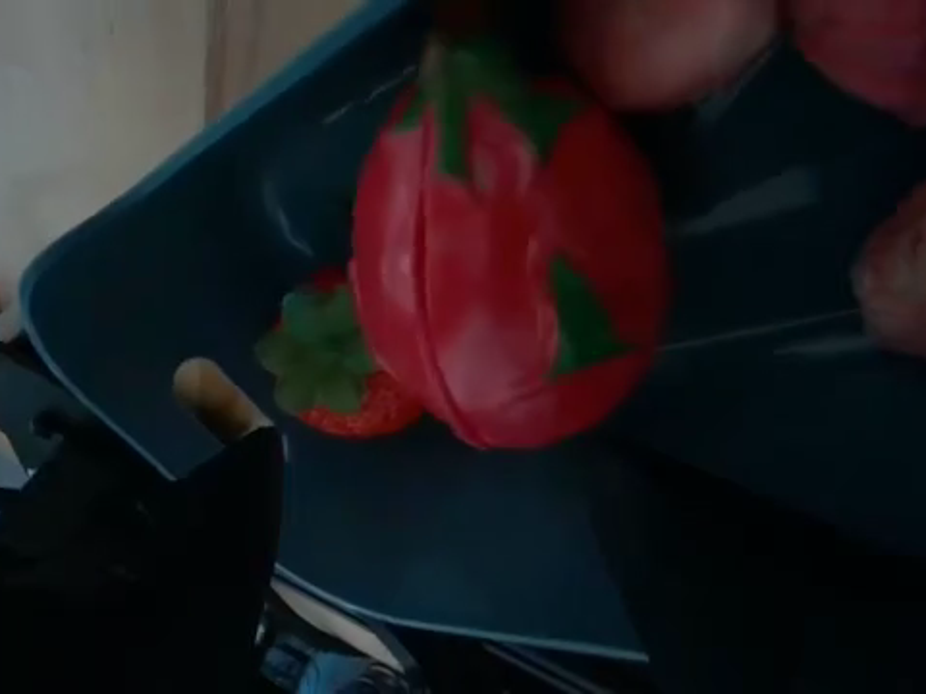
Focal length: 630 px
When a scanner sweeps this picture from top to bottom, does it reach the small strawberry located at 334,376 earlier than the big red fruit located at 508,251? no
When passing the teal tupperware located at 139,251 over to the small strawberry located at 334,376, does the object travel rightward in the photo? yes
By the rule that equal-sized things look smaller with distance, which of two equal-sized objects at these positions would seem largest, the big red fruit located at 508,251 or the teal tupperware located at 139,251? the big red fruit
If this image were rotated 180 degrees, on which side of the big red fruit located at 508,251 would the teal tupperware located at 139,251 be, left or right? right
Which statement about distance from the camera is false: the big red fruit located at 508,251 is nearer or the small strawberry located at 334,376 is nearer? the small strawberry is nearer
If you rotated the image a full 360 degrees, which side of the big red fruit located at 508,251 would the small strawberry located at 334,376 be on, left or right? left
